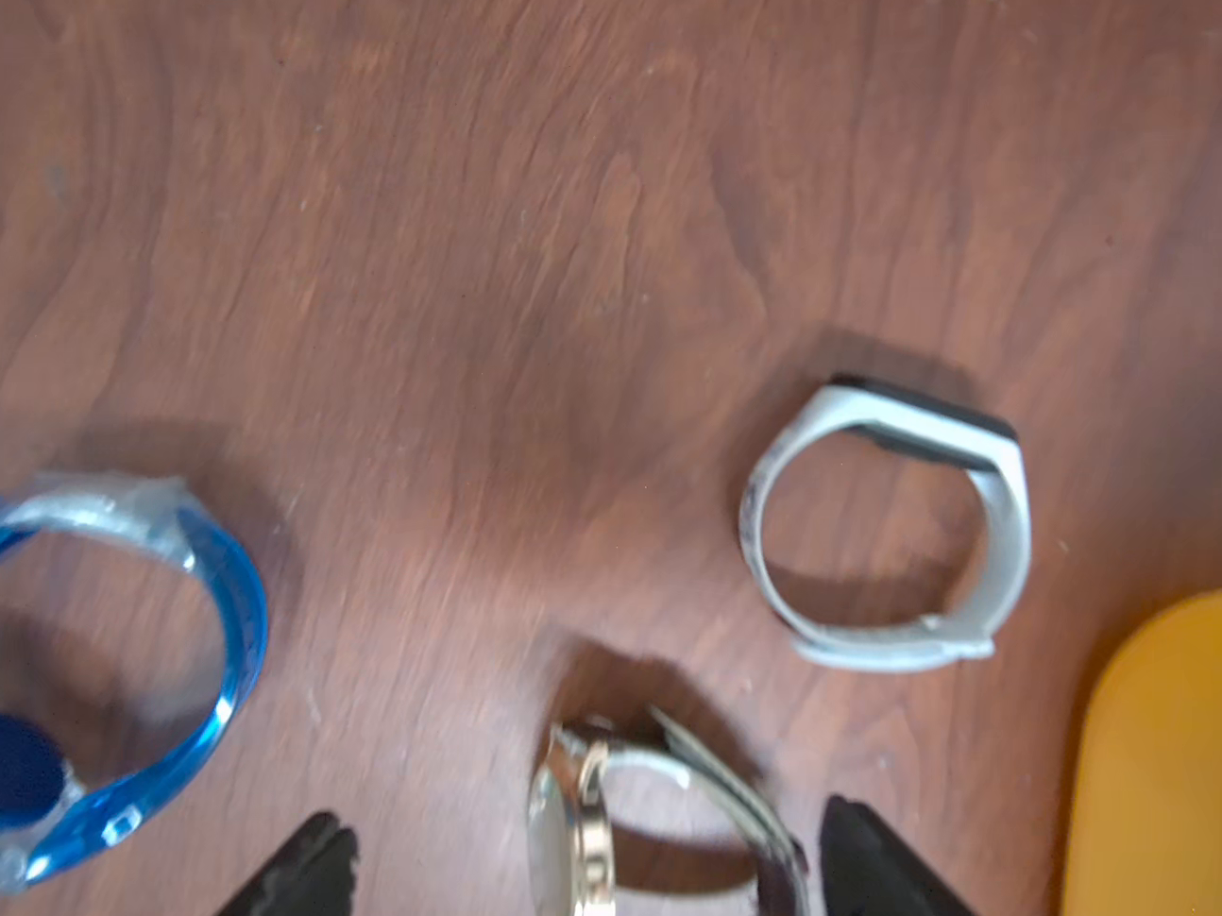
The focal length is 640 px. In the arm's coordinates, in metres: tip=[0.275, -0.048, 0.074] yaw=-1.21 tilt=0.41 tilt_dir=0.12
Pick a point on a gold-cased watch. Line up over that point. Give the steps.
Gold-cased watch: at (577, 854)
Spot straight below the gripper: (573, 658)
Gap right in the picture ~ -0.001 m
Gap up in the picture ~ -0.028 m
Picture right, in the arm's axes = (cos(yaw), sin(yaw)) = (cos(-1.21), sin(-1.21)) = (0.353, -0.936)
Picture up, in the arm's axes = (-sin(yaw), cos(yaw)) = (0.936, 0.353)
Move = gap right * picture right + gap up * picture up = -0.001 * (0.353, -0.936) + (-0.028) * (0.936, 0.353) = (-0.027, -0.009) m
New position = tip + move = (0.275, -0.048) + (-0.027, -0.009) = (0.248, -0.057) m
Length of the move = sqrt((-0.027)**2 + (-0.009)**2) = 0.028 m
Lined up already (within 0.02 m)? 0.028 >= 0.02, so no
